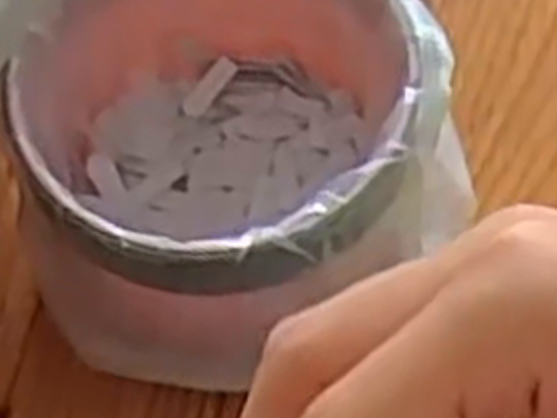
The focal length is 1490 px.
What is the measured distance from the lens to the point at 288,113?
0.478 metres

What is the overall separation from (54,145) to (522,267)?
0.258 meters

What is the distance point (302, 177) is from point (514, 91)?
0.083 meters

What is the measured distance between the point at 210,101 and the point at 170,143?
0.020m

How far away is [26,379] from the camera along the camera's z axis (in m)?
0.453

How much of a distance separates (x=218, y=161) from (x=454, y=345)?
0.271m

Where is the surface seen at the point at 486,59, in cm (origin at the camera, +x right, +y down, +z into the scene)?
(7.1, -5.1, 50.8)

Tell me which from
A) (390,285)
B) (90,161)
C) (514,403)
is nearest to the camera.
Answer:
(514,403)

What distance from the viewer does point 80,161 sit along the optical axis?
46.8cm

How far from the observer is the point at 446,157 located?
0.459 meters

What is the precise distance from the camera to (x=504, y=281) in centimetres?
21.6

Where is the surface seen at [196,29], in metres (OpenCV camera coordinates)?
(-0.026, -0.058, 0.479)

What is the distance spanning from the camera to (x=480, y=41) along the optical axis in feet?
1.679

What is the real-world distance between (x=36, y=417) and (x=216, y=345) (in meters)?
0.058

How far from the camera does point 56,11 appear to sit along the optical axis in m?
0.426

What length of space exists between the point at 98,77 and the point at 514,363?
0.969ft

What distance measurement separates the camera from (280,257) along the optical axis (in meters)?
0.385

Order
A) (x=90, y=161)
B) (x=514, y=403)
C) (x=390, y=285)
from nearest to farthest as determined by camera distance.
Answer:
(x=514, y=403) < (x=390, y=285) < (x=90, y=161)

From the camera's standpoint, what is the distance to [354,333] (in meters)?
0.238

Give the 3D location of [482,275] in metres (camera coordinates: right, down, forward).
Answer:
(0.030, 0.010, 0.218)

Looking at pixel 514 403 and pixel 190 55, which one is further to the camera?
pixel 190 55

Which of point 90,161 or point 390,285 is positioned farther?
point 90,161

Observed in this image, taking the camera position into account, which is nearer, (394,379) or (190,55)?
(394,379)
